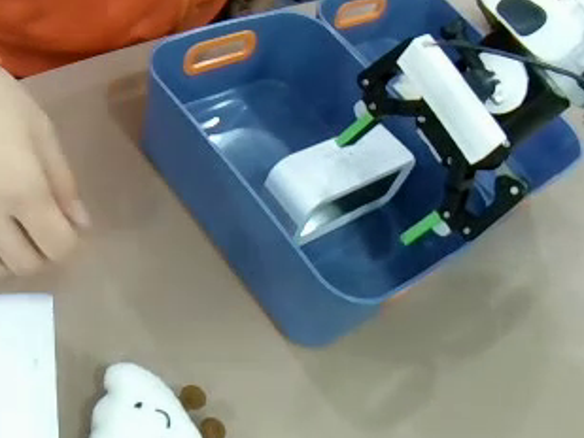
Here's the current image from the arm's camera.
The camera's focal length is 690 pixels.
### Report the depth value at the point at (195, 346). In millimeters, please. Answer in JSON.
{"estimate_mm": 512}

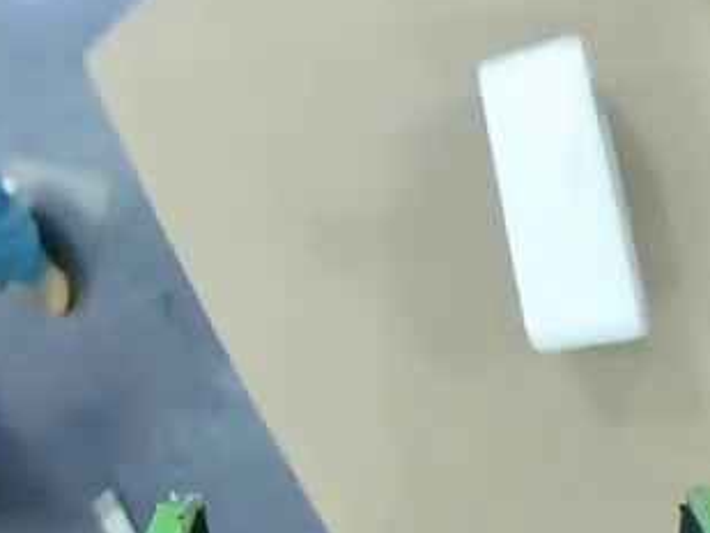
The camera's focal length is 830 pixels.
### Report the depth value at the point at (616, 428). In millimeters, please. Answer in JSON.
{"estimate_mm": 384}

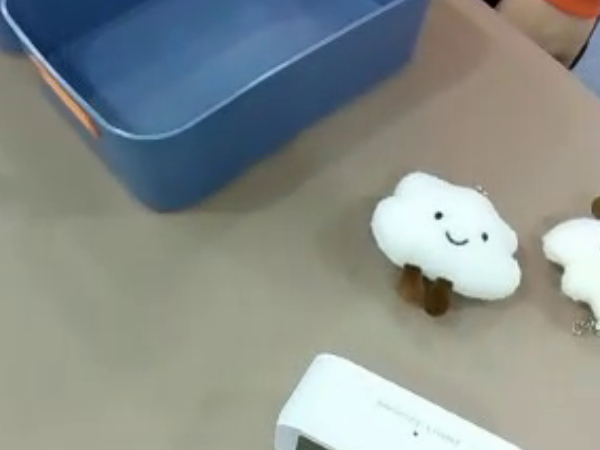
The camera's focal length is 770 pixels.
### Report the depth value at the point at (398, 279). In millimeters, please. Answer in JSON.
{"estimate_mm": 507}

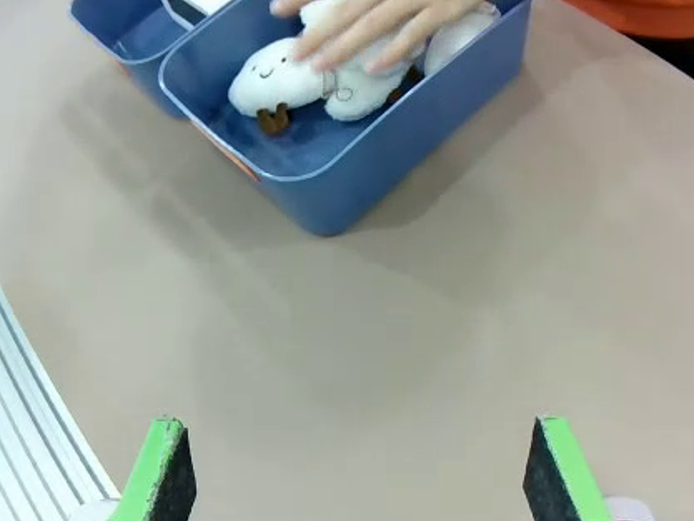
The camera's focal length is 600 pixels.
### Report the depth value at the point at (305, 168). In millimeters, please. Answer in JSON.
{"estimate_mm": 505}

